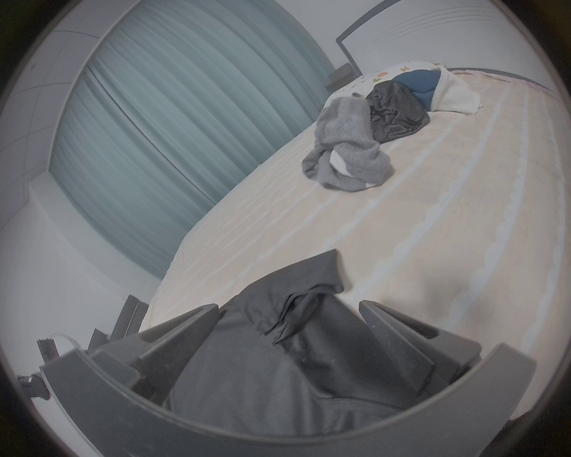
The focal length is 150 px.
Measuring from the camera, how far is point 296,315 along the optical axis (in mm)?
147

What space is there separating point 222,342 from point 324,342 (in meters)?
0.165

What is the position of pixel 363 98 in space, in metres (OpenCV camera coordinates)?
(0.176, -0.291, 0.256)

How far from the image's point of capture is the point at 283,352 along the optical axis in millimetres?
132

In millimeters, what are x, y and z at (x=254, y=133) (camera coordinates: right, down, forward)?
(-256, -805, 1167)

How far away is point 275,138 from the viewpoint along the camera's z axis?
3.997 feet

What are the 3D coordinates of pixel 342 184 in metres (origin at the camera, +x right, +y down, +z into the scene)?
(0.095, -0.072, 0.239)

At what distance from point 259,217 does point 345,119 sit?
0.298 m

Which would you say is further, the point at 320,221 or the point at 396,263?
the point at 320,221

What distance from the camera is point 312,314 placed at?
0.142 metres

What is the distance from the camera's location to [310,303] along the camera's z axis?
146 mm

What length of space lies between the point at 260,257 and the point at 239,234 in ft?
0.528

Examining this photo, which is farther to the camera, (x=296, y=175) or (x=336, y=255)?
(x=296, y=175)

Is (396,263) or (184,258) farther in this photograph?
(184,258)

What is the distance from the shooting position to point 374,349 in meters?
0.091

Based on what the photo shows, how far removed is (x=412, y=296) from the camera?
10.1 centimetres

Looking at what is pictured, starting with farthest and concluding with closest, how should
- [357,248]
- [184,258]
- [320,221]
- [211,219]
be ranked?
[211,219] > [184,258] > [320,221] > [357,248]

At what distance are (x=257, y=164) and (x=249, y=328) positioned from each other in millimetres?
1351

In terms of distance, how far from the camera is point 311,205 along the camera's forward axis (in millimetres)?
285

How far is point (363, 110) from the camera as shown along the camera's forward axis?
0.800 ft

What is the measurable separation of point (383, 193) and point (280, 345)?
0.232 meters

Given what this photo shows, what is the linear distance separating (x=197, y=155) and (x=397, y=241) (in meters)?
1.512

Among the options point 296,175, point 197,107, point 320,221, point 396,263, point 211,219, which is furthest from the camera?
point 197,107
